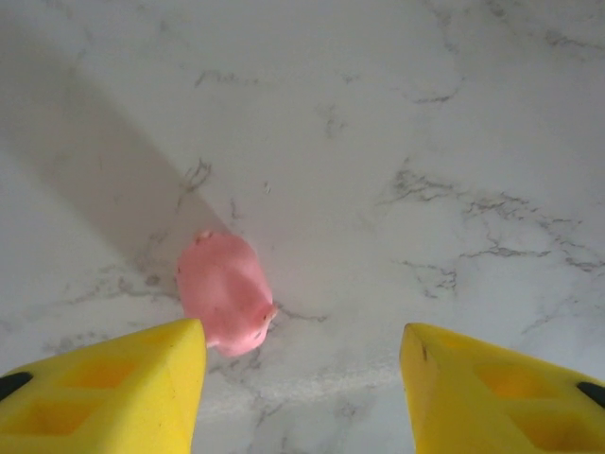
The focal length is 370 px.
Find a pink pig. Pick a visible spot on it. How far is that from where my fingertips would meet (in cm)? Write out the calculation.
Where the fingertips would meet: pixel (304, 340), depth: about 9.5 cm
Pink pig: pixel (223, 286), depth: about 12.8 cm
Ahead = object depth - fingertip depth = 12.8 - 9.5 = 3.3 cm
Right of the fingertips: about -2.8 cm
Down from the fingertips: about -0.9 cm
Straight-line distance = sqrt(ahead^2 + right^2 + down^2) = sqrt(3.3^2 + (-2.8)^2 + (-0.9)^2) = 4.4 cm
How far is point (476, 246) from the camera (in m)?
0.168
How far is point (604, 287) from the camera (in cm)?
18.2
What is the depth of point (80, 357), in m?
0.070
